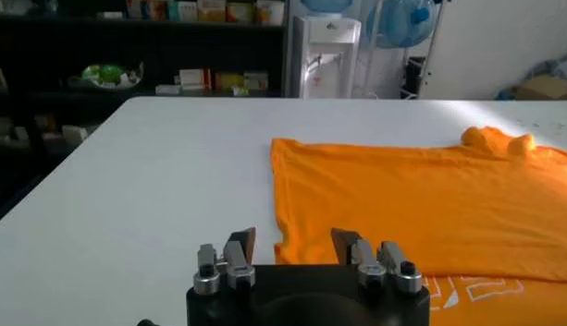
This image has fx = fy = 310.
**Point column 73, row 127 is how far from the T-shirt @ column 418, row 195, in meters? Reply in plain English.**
The T-shirt @ column 418, row 195 and point column 73, row 127 sit about 2.048 m from each other.

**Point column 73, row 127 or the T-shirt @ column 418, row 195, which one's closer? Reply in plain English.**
Of the T-shirt @ column 418, row 195 and point column 73, row 127, the one in front from the camera's view is the T-shirt @ column 418, row 195.

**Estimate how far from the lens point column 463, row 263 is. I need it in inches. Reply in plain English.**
Point column 463, row 263 is at a depth of 11.9 in.

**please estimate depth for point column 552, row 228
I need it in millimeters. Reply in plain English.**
The camera sees point column 552, row 228 at a depth of 357 mm.

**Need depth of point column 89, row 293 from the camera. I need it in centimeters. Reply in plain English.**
The depth of point column 89, row 293 is 26.1 cm.

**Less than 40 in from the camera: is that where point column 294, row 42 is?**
No.

